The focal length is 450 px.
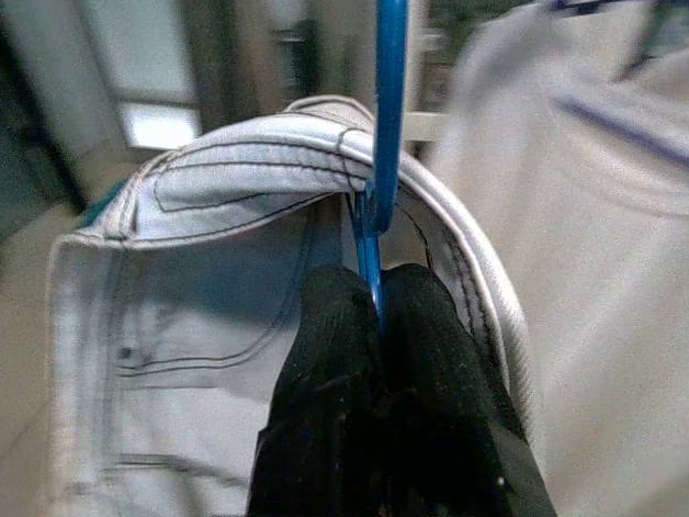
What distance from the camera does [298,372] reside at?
0.065 meters

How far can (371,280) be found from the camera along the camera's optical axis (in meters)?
0.084

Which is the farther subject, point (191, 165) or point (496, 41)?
point (496, 41)

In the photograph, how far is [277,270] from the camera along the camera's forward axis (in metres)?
0.148

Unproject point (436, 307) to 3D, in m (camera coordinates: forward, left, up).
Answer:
(0.075, -0.015, -0.008)

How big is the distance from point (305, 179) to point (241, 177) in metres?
0.018

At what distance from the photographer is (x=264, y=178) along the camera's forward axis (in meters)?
0.104

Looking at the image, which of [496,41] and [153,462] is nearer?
[153,462]

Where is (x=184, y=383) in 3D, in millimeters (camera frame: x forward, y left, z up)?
(163, 59, -46)

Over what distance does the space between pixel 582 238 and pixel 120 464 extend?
12.63 inches

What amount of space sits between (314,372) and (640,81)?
0.301 m

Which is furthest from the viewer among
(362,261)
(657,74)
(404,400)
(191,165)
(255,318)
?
(657,74)

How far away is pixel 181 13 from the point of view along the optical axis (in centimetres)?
108.6

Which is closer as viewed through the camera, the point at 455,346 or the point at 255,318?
the point at 455,346

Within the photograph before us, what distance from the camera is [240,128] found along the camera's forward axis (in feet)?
0.358

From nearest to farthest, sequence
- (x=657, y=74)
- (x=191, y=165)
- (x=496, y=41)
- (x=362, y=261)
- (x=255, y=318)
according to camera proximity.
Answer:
(x=362, y=261) → (x=191, y=165) → (x=255, y=318) → (x=657, y=74) → (x=496, y=41)

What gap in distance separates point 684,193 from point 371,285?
27.0 cm

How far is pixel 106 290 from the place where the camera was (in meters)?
0.150

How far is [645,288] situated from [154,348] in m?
0.313

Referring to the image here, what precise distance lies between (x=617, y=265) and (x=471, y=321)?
11.02 inches

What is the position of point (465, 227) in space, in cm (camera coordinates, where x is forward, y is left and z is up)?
(9.0, -2.5, 0.6)

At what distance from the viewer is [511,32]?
317 millimetres

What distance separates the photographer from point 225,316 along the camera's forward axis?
0.519 ft
